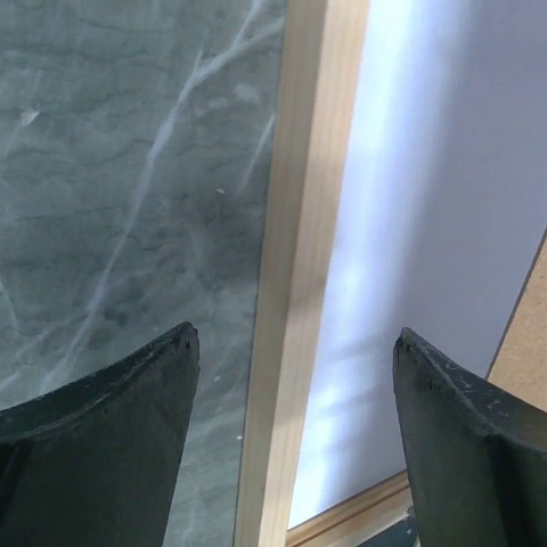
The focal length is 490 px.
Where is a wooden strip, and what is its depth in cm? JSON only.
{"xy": [325, 22], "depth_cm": 13.2}
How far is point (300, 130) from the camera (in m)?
0.15
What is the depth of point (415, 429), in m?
0.11
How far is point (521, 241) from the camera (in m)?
0.27
